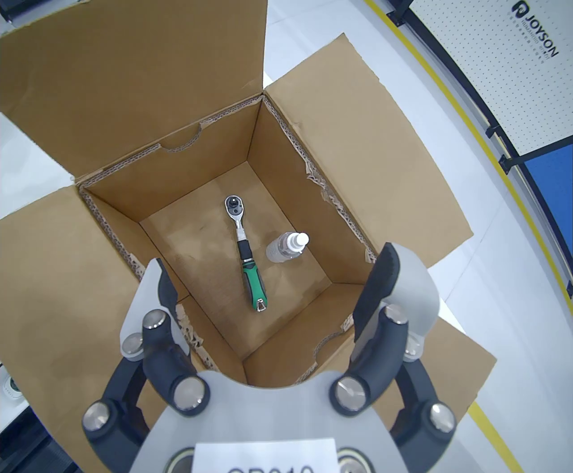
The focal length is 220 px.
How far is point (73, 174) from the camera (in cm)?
20.1
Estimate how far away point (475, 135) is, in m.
1.68
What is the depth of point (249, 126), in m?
0.31
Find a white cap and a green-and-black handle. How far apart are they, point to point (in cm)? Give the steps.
White cap: pixel (301, 240), depth ≈ 27.6 cm
Green-and-black handle: pixel (245, 260), depth ≈ 36.6 cm
Gap across the image ≈ 9.1 cm
Depth gap = 36.6 - 27.6 = 9.0 cm
Total distance = sqrt(gap across the image^2 + depth gap^2) = sqrt(9.1^2 + 9.0^2) = 12.8 cm
